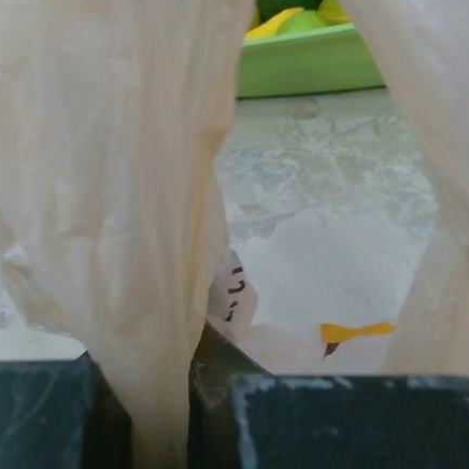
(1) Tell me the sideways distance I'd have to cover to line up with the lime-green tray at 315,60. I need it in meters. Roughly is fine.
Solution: right: 0.13 meters
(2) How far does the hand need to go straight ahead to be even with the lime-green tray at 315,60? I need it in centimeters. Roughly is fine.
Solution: 31 centimeters
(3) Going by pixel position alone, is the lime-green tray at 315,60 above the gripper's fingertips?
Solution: yes
